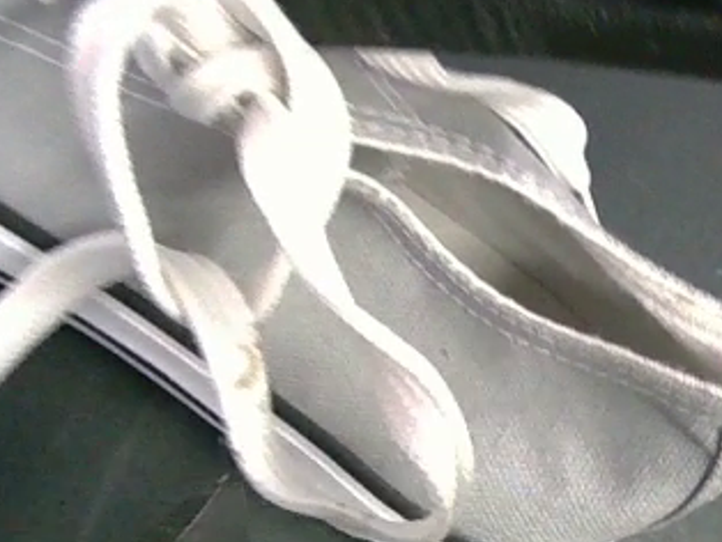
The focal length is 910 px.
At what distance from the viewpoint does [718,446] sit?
13.3 centimetres

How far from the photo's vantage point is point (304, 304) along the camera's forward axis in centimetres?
14.9

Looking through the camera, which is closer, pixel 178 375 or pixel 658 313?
pixel 658 313

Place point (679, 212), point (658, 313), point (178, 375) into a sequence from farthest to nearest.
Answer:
point (679, 212), point (178, 375), point (658, 313)

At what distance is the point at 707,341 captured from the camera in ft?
0.445

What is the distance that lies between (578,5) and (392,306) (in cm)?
6.1

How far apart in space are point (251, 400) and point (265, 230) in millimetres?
29

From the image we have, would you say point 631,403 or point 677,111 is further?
point 677,111

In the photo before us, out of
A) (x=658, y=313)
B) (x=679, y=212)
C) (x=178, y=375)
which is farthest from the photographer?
(x=679, y=212)

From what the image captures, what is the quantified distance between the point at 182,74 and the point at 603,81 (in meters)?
0.148

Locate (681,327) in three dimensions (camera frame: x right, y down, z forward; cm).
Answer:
(5.0, 0.9, 13.7)

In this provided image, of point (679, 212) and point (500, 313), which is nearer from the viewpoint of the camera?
point (500, 313)

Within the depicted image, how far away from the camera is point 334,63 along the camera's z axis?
0.440 ft

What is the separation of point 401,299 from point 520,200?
27 millimetres

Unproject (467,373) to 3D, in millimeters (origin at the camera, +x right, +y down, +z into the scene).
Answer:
(18, 17, 152)

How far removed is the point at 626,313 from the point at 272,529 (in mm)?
78

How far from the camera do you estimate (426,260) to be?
150 mm

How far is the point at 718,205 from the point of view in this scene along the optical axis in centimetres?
24.0

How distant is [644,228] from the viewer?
22.8cm

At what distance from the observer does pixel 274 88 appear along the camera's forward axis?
0.406ft

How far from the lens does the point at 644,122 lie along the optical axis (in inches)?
9.48

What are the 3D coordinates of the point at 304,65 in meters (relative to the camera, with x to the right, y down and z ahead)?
(-0.007, -0.028, 0.122)

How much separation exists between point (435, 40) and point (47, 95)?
0.220ft
